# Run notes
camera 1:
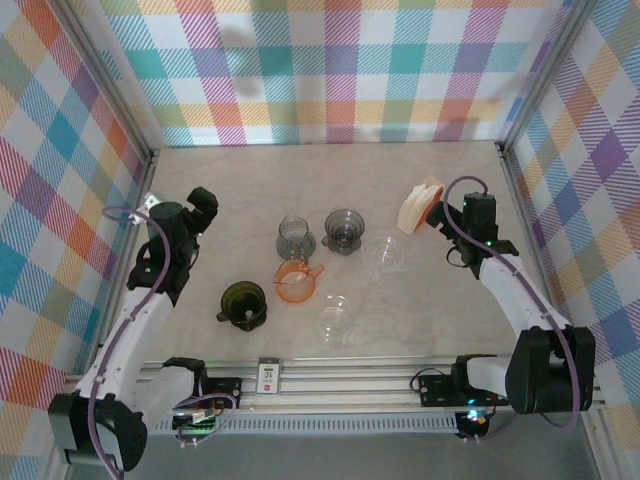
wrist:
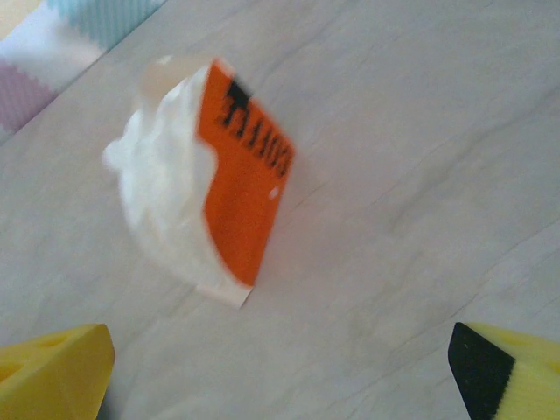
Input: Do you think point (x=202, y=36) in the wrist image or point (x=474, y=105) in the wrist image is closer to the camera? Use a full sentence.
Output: Looking at point (x=202, y=36) in the wrist image and point (x=474, y=105) in the wrist image, the camera sits closer to point (x=474, y=105) in the wrist image.
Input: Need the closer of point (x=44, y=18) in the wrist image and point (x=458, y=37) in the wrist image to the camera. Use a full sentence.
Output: Of point (x=458, y=37) in the wrist image and point (x=44, y=18) in the wrist image, the one nearer the lens is point (x=458, y=37) in the wrist image.
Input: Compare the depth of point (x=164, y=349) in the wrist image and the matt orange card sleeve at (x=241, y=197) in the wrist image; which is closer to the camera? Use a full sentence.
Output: From the camera's viewpoint, the closer of point (x=164, y=349) in the wrist image and the matt orange card sleeve at (x=241, y=197) in the wrist image is the matt orange card sleeve at (x=241, y=197) in the wrist image.
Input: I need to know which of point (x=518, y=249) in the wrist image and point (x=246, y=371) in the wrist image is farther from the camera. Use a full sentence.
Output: Given point (x=518, y=249) in the wrist image and point (x=246, y=371) in the wrist image, the farther one from the lens is point (x=246, y=371) in the wrist image.
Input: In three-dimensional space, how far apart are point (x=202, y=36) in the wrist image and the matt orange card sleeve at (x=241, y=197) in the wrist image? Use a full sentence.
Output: Taking depth into account, point (x=202, y=36) in the wrist image and the matt orange card sleeve at (x=241, y=197) in the wrist image are 23.1 centimeters apart.
